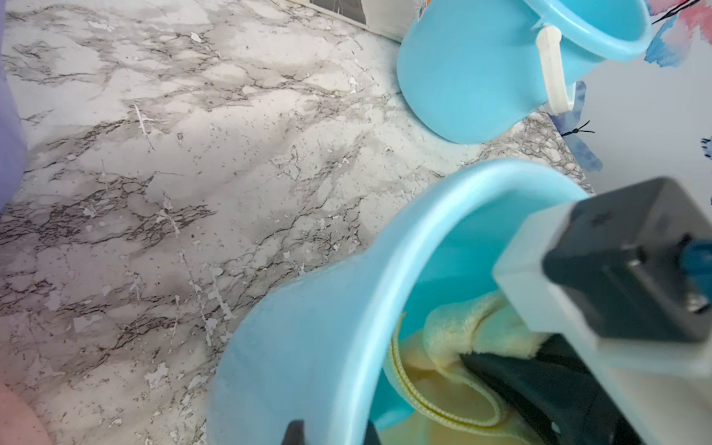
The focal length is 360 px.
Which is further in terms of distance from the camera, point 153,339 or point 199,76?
point 199,76

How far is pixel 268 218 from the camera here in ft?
1.056

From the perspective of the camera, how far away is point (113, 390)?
222 mm

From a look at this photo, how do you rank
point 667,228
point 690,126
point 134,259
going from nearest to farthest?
point 667,228 → point 134,259 → point 690,126

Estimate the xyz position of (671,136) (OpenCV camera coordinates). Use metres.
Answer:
(0.455, -0.116, 0.574)

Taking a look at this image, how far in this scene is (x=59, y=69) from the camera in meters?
0.285

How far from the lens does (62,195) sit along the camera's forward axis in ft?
0.820

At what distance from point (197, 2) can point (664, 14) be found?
0.621 metres

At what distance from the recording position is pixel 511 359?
0.165 meters

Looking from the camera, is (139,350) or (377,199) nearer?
(139,350)

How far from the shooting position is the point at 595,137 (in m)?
0.640

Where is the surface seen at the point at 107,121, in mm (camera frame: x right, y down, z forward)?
(-212, -80, 287)

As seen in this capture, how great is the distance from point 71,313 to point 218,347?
0.334 ft

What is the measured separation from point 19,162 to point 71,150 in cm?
5.2

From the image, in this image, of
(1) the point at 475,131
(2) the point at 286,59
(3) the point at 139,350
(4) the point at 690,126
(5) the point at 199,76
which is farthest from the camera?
(4) the point at 690,126

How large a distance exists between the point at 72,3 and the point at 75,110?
11.5 cm

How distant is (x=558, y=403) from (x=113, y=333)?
0.863 ft

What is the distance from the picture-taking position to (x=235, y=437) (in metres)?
0.138

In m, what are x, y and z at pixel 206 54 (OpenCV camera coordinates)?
(-0.156, -0.163, 0.362)

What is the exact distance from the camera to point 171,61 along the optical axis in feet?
1.114

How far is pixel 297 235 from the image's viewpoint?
32.9 cm

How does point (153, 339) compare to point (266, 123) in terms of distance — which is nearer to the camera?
point (153, 339)

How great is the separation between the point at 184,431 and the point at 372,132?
331 mm
